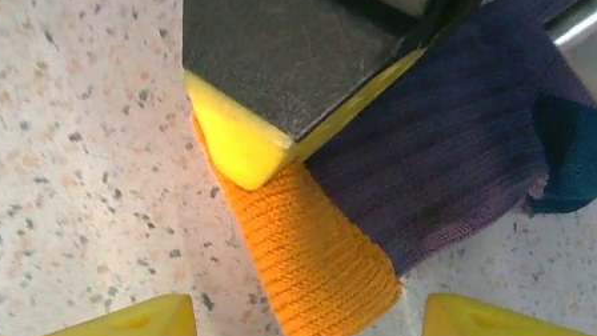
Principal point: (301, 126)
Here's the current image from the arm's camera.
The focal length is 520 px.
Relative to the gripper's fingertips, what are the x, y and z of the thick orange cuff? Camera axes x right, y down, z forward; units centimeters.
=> (0.7, 0.8, 5.1)
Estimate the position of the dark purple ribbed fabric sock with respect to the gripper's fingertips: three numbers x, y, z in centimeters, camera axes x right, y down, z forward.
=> (5.0, -2.5, 9.7)
